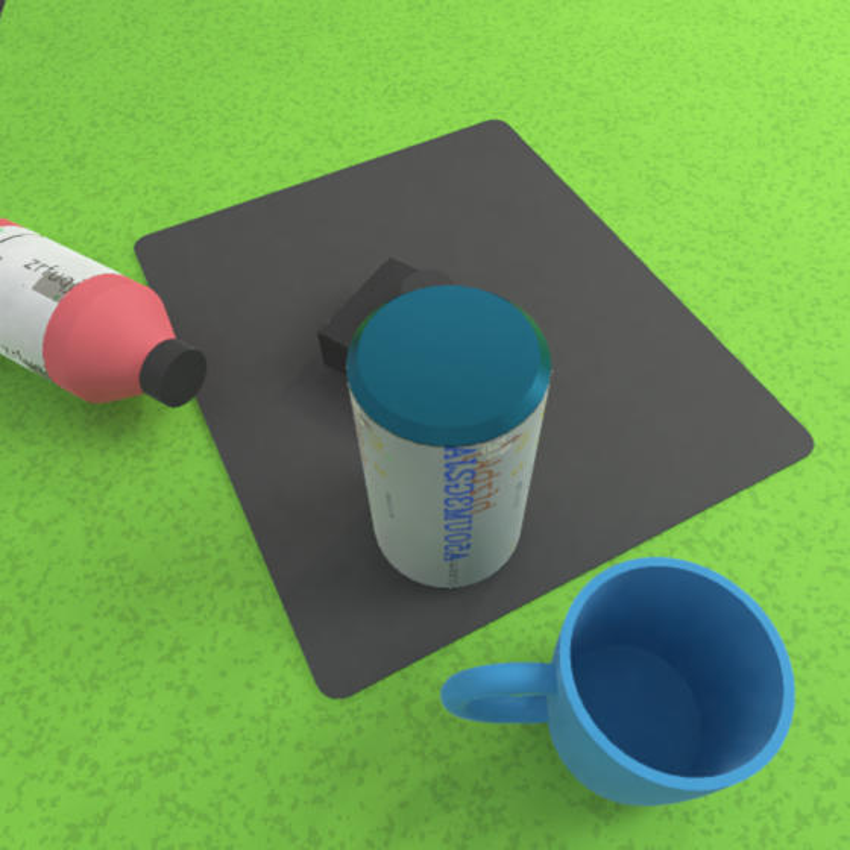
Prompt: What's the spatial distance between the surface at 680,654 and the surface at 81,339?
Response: 11 inches

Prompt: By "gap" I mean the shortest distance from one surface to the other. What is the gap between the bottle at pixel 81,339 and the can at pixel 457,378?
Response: 4 inches

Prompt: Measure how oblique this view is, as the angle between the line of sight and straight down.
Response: 34 deg

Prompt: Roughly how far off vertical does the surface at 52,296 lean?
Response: 76 deg

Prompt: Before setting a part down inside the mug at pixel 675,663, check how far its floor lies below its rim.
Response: 3 inches

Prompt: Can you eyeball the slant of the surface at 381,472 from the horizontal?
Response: 90 deg

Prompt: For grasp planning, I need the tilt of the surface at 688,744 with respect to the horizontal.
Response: 0 deg

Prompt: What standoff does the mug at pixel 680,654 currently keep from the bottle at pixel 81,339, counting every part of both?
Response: 7 inches

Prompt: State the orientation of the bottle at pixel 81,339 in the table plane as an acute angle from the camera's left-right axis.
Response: 31 deg

